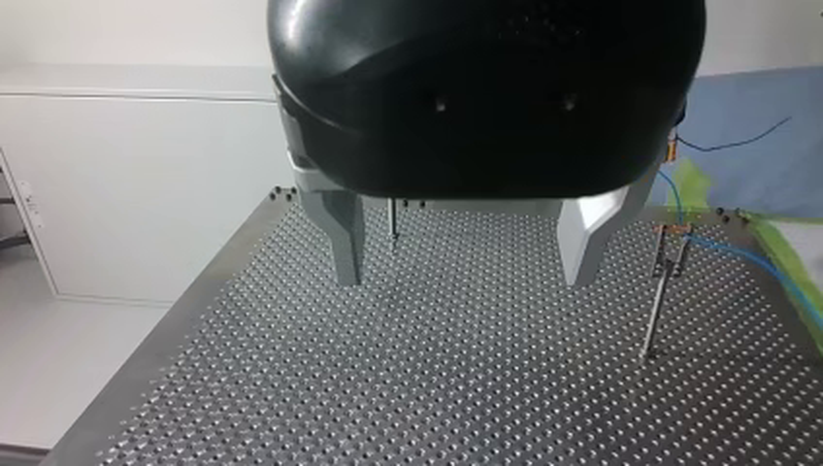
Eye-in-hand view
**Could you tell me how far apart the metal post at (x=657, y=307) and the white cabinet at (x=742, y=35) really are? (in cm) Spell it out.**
One hundred eleven centimetres.

